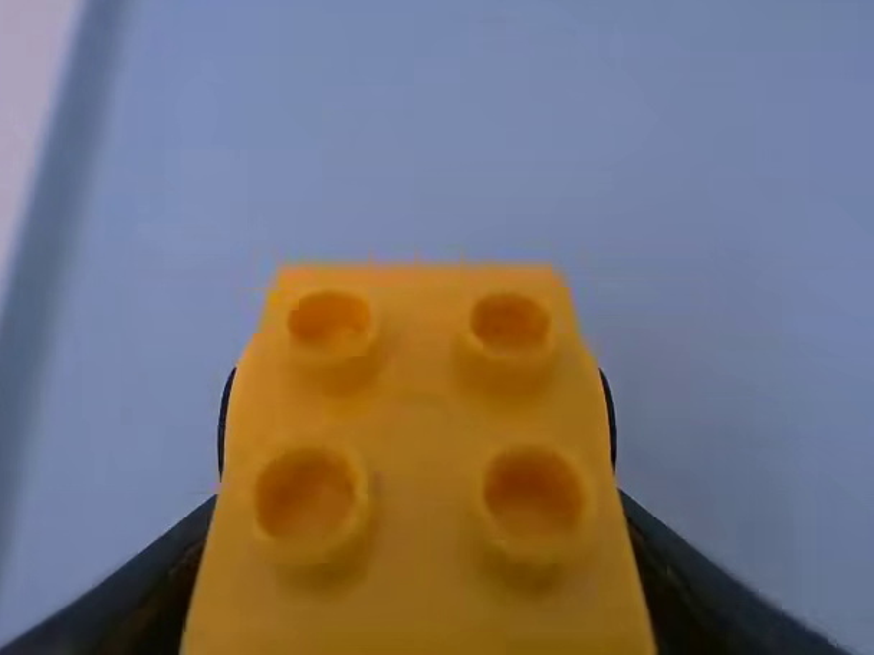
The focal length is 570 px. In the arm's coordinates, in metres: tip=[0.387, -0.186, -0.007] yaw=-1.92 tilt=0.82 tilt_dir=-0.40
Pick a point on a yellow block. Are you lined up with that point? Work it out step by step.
Yellow block: pixel (416, 412)
Where the gripper would land, going straight down: (419, 523)
Gap right in the picture: about -0.001 m
Gap up in the picture: about 0.012 m
Picture right, in the arm's axes = (cos(yaw), sin(yaw)) = (cos(-1.92), sin(-1.92)) = (-0.342, -0.940)
Picture up, in the arm's axes = (-sin(yaw), cos(yaw)) = (0.940, -0.342)
Move = gap right * picture right + gap up * picture up = -0.001 * (-0.342, -0.940) + 0.012 * (0.940, -0.342) = (0.012, -0.003) m
Goal = tip + move = (0.387, -0.186) + (0.012, -0.003) = (0.399, -0.189) m
Distance to move = sqrt(0.012^2 + (-0.003)^2) = 0.012 m
Lined up (within 0.02 m)? 0.012 < 0.02, so yes
